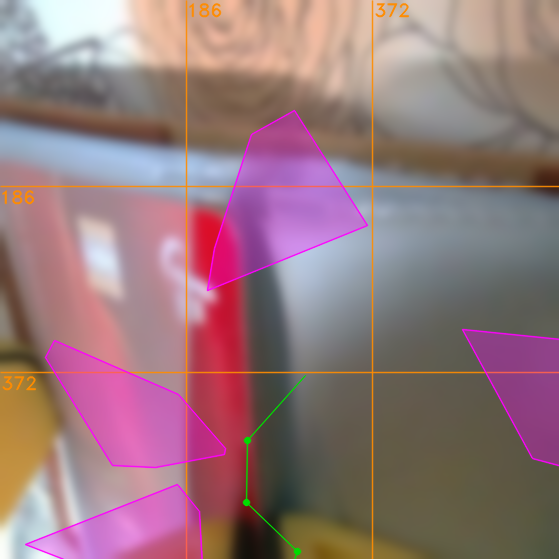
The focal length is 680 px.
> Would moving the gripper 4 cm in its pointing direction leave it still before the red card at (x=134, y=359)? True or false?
False.
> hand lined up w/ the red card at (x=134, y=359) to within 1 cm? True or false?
False.
